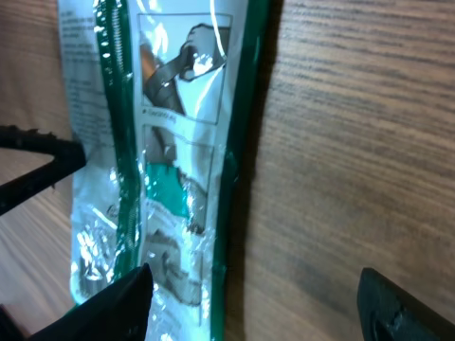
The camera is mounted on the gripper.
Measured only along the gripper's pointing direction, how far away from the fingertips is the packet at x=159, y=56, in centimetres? Looking down the gripper's axis, the fingertips are behind the packet at x=159, y=56 by 6.4 cm.
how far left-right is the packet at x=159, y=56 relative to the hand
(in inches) The off-center distance of the packet at x=159, y=56 from the gripper centerline is 1.6 in left.
